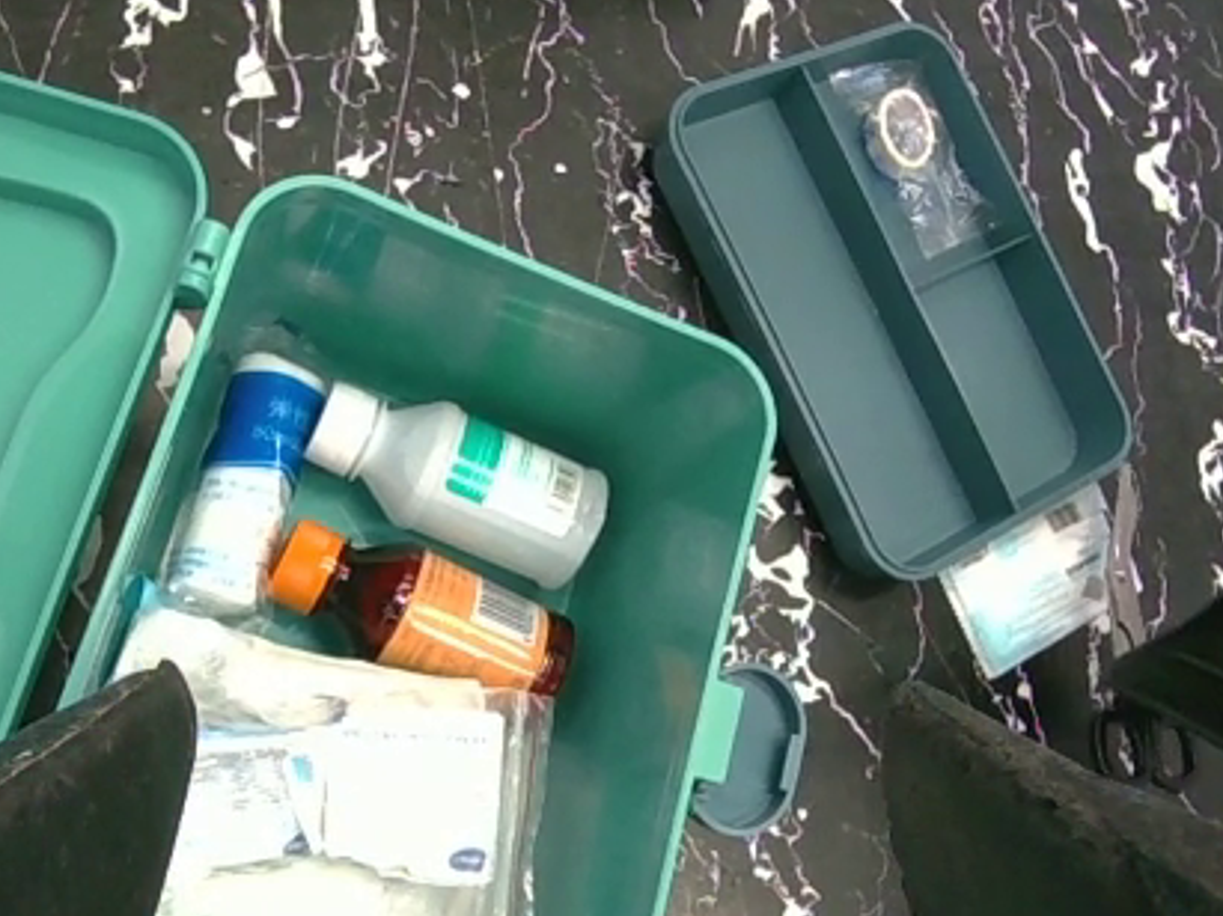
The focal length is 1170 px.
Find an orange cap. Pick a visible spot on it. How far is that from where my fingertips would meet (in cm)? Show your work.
Where the fingertips would meet: pixel (529, 700), depth ≈ 14.9 cm
Orange cap: pixel (305, 572), depth ≈ 36.9 cm
Ahead = object depth − fingertip depth = 36.9 − 14.9 = 22.0 cm
Right of the fingertips ≈ -7.4 cm
Down from the fingertips ≈ -1.2 cm
Distance = √(ahead² + right² + down²) = √(22.0² + (-7.4)² + (-1.2)²) = 23.2 cm
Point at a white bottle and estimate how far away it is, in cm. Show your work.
Location: (450, 477)
Edge pixels: (320, 421), (598, 536)
Size in the image = √((598 − 320)² + (536 − 421)²) = 301 px
Physical size ≈ 9.9 cm
Distance from the camera = focal length × physical size / size in the image = 1170 × 9.9 / 301 = 38.5 cm
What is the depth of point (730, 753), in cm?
31.3
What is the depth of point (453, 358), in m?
0.378
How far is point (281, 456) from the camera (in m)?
0.374
